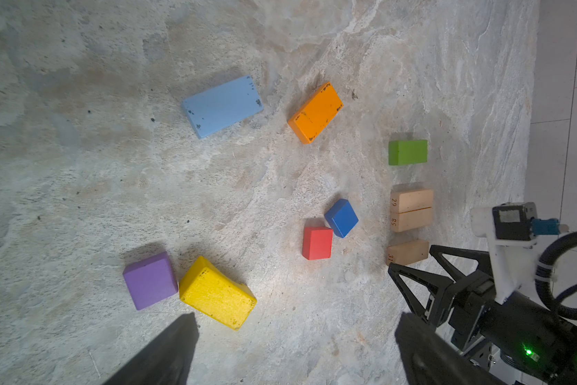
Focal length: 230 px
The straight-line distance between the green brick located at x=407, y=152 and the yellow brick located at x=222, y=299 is 27 cm.
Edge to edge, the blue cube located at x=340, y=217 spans 3 cm.
